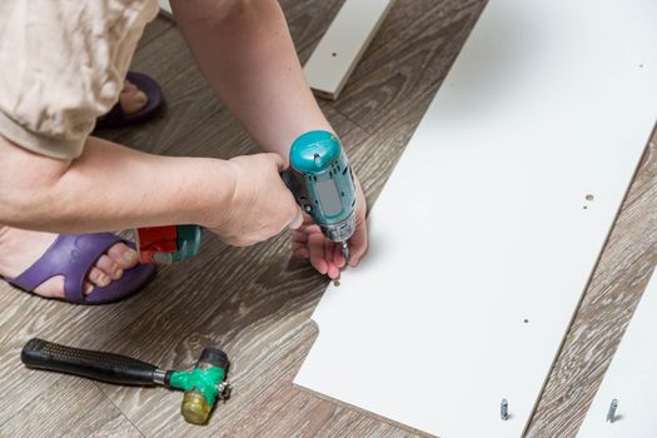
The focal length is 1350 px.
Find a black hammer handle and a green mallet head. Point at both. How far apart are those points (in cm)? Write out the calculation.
Black hammer handle: pixel (86, 363), depth ~ 156.6 cm
Green mallet head: pixel (203, 384), depth ~ 153.3 cm
Offset across the image ~ 13.9 cm
Depth offset = 156.6 - 153.3 = 3.3 cm
Distance = sqrt(offset across the image**2 + depth offset**2) = sqrt(13.9**2 + 3.3**2) = 14.3 cm
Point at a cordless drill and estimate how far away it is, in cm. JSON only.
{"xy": [303, 180], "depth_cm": 142.3}
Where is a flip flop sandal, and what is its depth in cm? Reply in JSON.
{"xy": [79, 267], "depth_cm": 163.1}
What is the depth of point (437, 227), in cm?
161.6
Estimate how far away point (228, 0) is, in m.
1.490
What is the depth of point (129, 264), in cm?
164.1
